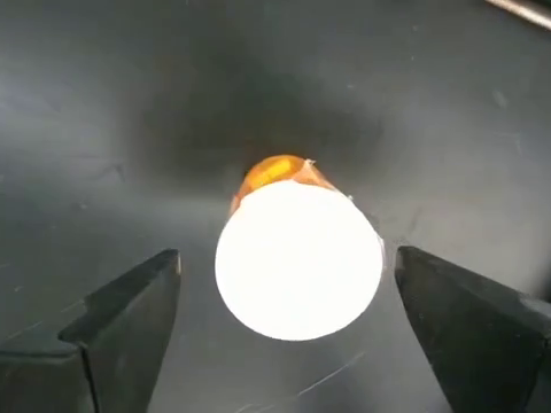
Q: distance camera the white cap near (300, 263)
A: The camera is separated from the white cap near (300, 263) by 10.2 centimetres.
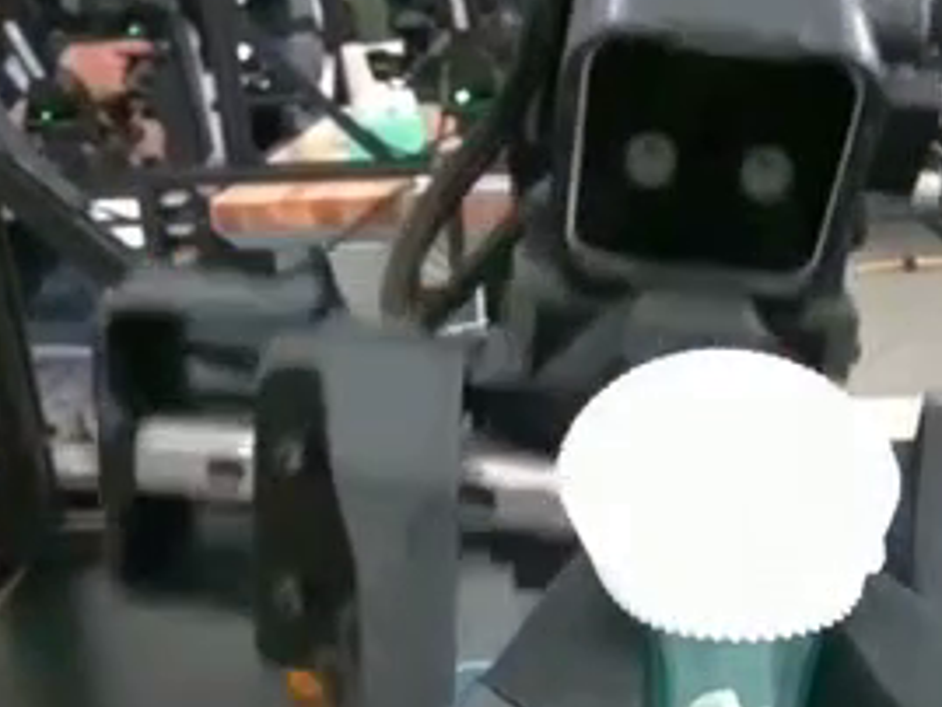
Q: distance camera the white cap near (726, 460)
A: The camera is separated from the white cap near (726, 460) by 8.3 centimetres.
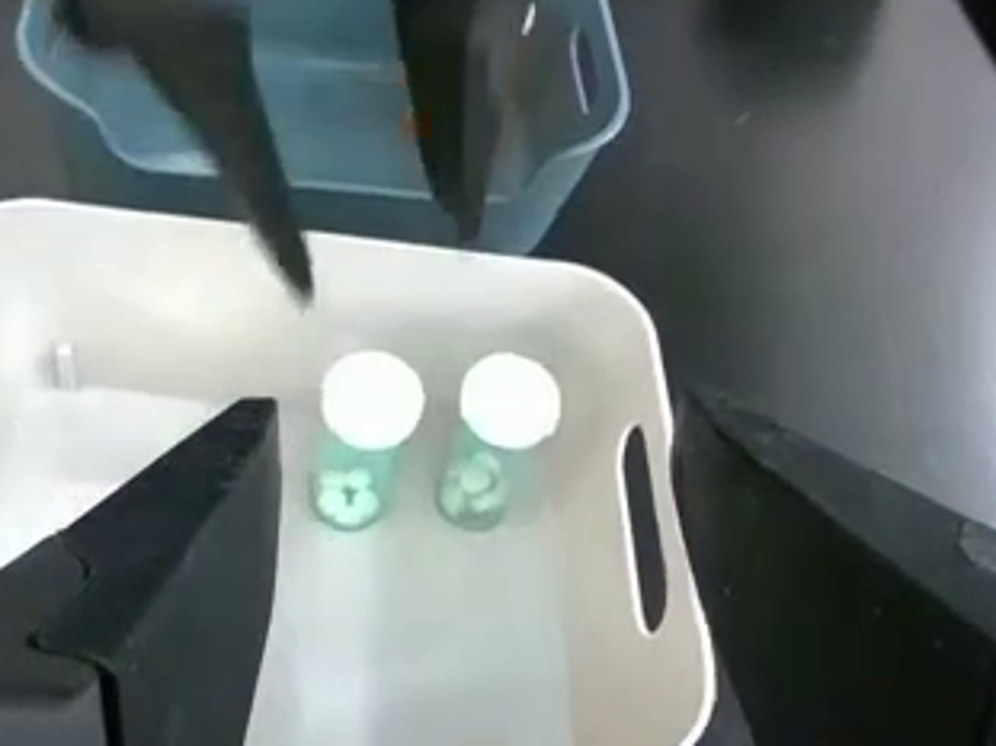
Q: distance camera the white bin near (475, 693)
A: The camera is separated from the white bin near (475, 693) by 28.7 centimetres.
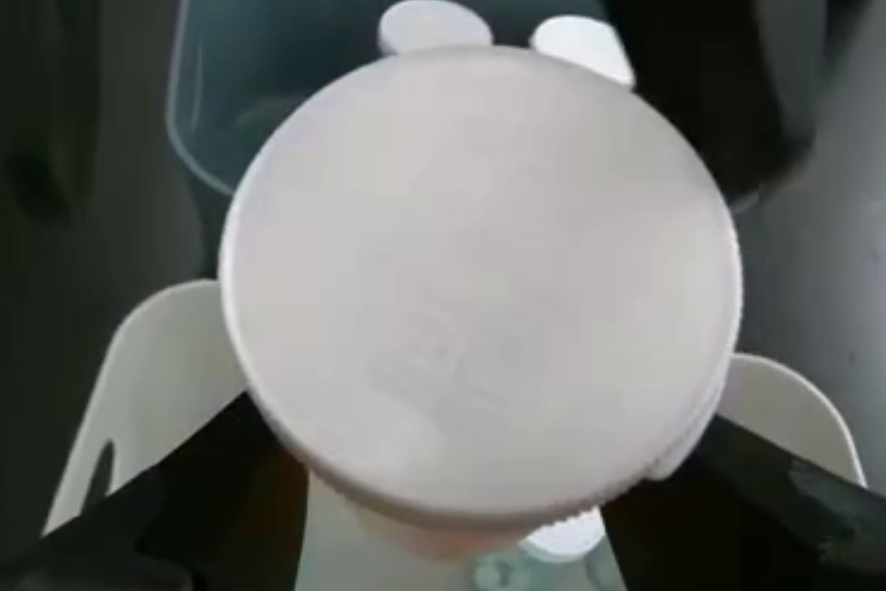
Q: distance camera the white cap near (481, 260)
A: The camera is separated from the white cap near (481, 260) by 6.2 centimetres.
